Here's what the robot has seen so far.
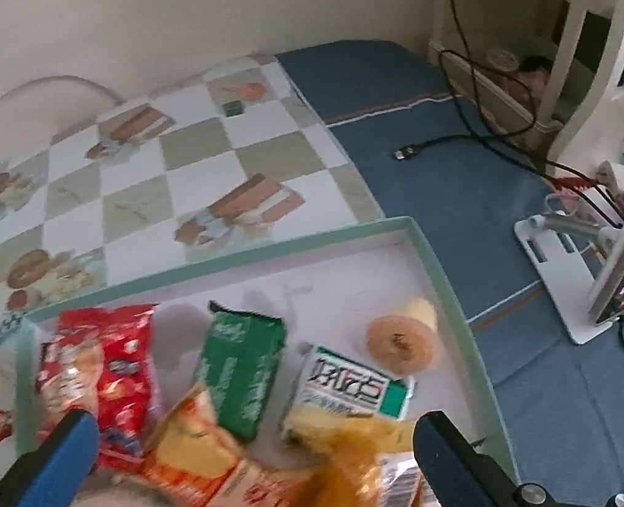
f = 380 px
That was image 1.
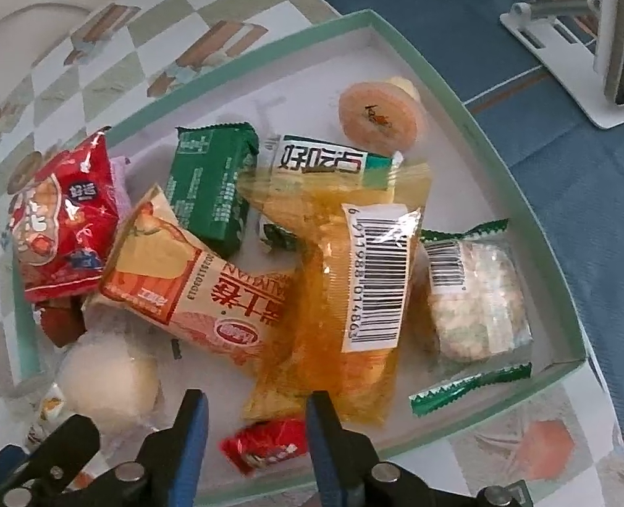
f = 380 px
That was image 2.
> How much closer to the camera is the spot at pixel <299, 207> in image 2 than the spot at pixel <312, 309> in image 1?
11.4 cm
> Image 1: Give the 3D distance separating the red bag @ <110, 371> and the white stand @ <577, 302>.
33.2 cm
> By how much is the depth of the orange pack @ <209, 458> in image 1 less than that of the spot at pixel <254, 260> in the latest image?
5.1 cm
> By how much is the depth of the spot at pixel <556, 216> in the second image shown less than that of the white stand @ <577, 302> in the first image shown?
7.5 cm
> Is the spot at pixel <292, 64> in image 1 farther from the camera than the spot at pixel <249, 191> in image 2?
yes
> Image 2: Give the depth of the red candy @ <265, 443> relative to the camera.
14.4 cm
